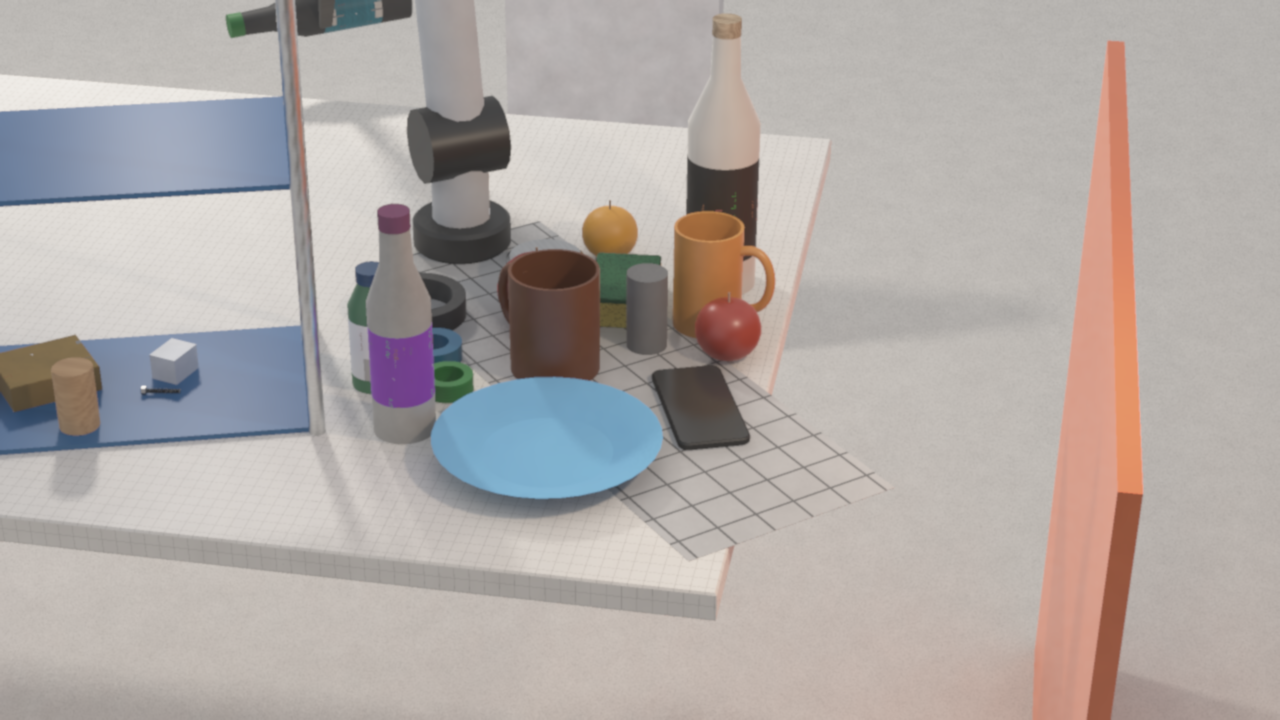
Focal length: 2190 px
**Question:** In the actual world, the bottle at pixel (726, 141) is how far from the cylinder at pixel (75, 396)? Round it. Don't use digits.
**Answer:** seventy centimetres

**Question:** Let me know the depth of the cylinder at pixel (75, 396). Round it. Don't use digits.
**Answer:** two hundred five centimetres

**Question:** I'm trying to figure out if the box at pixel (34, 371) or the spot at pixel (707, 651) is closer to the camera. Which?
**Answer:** the box at pixel (34, 371)

